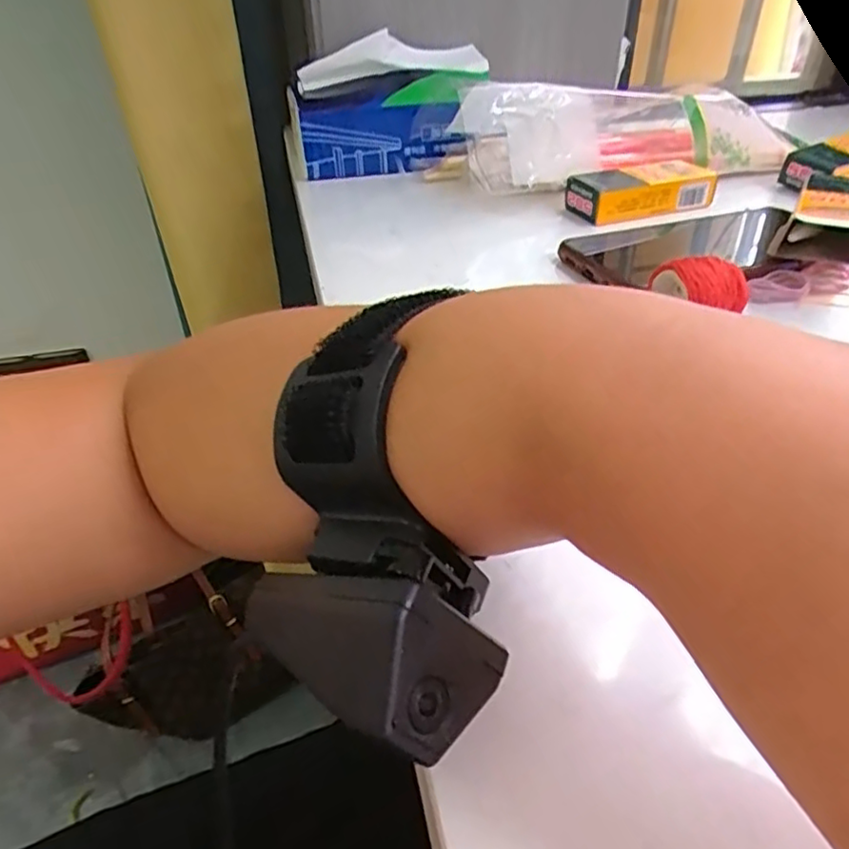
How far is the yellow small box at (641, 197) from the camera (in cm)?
44.0
